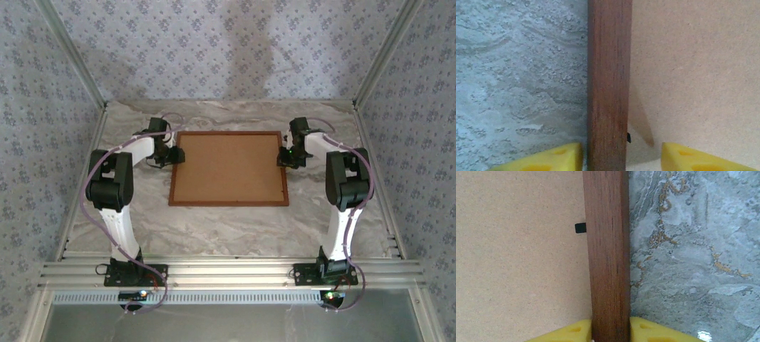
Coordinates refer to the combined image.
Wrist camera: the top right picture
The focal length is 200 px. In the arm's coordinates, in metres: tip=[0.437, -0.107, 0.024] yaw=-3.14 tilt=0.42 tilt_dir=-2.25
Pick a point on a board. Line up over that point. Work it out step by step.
Board: at (706, 48)
Spot straight below the gripper: (621, 153)
Offset right in the image ≈ 0.049 m
Offset up in the image ≈ 0.049 m
Image right, in the arm's axes = (cos(yaw), sin(yaw)) = (cos(-3.14), sin(-3.14)) = (-1.000, -0.002)
Image up, in the arm's axes = (-sin(yaw), cos(yaw)) = (0.002, -1.000)
Move = offset right × image right + offset up × image up = 0.049 × (-1.000, -0.002) + 0.049 × (0.002, -1.000) = (-0.049, -0.049) m
Goal = tip + move = (0.437, -0.107) + (-0.049, -0.049) = (0.388, -0.156) m
Distance to move = √((-0.049)² + (-0.049)²) = 0.069 m
Already lined up (within 0.02 m)? 0.069 ≥ 0.02, so no
